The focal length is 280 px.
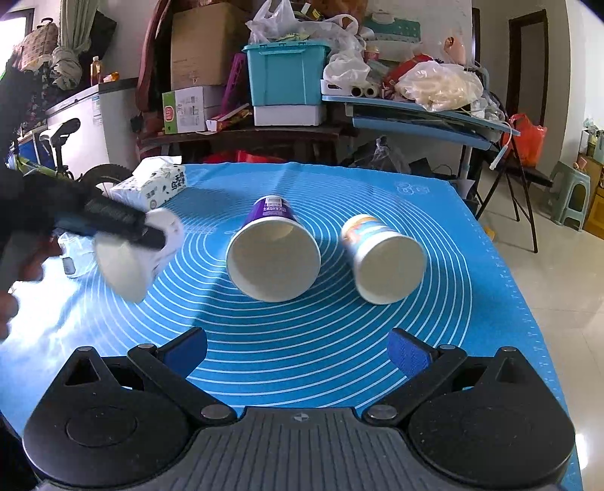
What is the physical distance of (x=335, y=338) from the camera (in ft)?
0.728

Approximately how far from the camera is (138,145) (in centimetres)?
118.8

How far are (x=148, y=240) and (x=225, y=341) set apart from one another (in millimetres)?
103

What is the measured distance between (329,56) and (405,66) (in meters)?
0.290

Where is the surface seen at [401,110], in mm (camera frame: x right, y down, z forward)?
(364, -566, 871)

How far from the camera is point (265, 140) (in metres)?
1.129

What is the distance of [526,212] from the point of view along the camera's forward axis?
143.5 cm

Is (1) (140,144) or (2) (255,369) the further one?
(1) (140,144)

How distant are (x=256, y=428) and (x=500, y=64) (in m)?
3.762

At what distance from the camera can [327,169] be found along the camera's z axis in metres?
0.580

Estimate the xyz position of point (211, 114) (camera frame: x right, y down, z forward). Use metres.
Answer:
(-0.380, -0.643, 1.034)

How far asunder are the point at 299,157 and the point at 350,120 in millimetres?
272

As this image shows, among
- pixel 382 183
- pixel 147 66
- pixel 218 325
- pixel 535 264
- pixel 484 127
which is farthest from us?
pixel 535 264

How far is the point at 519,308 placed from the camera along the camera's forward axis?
9.31 inches

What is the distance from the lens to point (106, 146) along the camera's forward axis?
1.060 m

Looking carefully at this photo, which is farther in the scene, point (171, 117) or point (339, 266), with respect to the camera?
point (171, 117)

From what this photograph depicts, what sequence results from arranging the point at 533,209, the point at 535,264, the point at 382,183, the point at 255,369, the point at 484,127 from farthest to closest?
the point at 533,209 > the point at 535,264 > the point at 484,127 > the point at 382,183 > the point at 255,369

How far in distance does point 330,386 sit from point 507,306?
210 mm

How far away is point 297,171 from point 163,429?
570 mm

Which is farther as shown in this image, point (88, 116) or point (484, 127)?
point (88, 116)

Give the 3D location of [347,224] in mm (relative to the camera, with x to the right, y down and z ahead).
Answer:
(48, -42, 287)

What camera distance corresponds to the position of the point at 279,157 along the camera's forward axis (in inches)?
45.35

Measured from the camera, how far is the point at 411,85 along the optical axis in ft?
2.441
